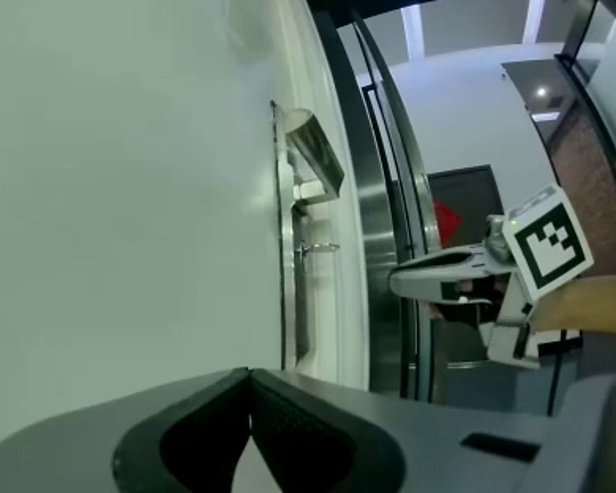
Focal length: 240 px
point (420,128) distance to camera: 3189 mm
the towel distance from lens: not found
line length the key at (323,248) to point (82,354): 257 mm
